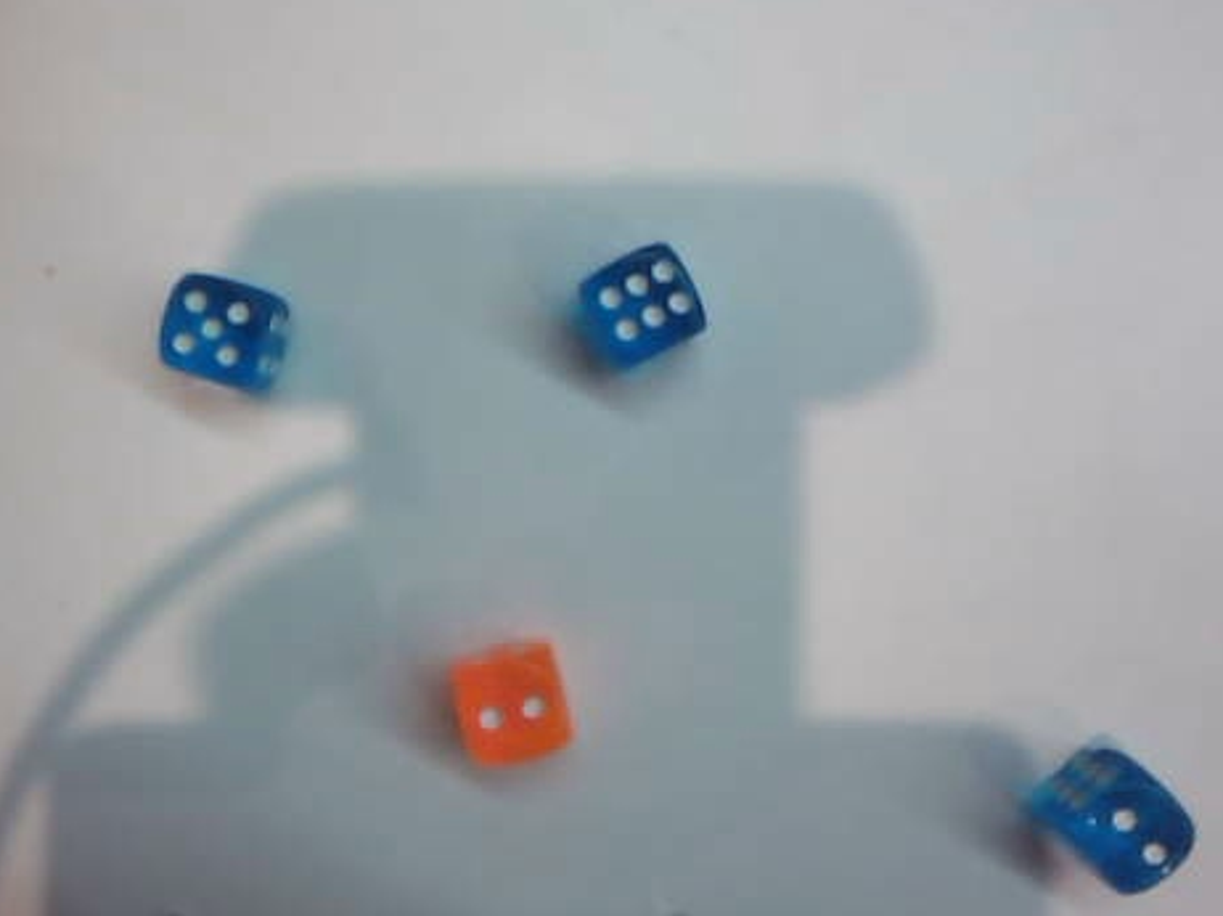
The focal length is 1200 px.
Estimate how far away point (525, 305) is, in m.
0.146
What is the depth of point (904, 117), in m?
0.147
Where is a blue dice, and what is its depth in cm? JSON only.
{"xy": [1102, 803], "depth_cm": 13.4}
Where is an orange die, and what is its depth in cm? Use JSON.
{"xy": [509, 697], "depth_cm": 13.5}
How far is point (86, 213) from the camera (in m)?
0.146
